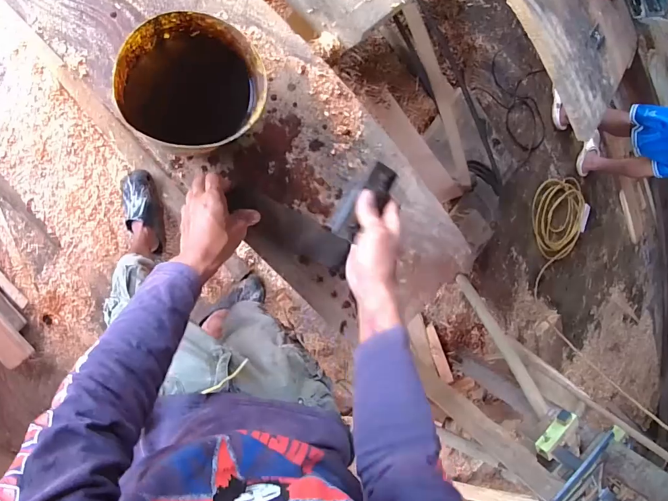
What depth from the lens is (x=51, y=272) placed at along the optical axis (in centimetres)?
110.8

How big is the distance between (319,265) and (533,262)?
5.170ft

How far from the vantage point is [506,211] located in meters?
1.742

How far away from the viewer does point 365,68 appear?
4.281 feet

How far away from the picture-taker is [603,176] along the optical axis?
2021 mm

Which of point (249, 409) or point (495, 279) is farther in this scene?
point (495, 279)

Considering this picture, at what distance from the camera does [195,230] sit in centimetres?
47.4

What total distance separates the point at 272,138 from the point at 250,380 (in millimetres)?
361

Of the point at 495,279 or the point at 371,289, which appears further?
the point at 495,279

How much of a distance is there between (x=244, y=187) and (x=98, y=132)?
831 millimetres

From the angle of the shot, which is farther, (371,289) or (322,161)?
(322,161)

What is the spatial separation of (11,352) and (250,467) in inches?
48.47

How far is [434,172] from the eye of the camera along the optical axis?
1.179 meters

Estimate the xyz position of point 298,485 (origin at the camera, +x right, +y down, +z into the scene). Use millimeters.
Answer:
(-22, 208, 316)

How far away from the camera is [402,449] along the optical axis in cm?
41.2

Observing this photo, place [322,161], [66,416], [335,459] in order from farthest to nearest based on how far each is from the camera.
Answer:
[322,161]
[335,459]
[66,416]

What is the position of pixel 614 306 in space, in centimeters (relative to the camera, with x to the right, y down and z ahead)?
(193.2, 38.1, 225.2)

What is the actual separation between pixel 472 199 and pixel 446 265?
507mm

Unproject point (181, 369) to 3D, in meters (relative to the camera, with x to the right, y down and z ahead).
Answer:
(-0.215, 0.175, 0.541)

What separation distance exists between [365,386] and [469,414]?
0.760 metres

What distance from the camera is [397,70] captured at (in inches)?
54.65

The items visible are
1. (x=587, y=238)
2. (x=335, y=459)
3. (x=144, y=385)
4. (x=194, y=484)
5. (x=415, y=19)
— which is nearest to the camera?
(x=194, y=484)

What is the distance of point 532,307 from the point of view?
1.883 m
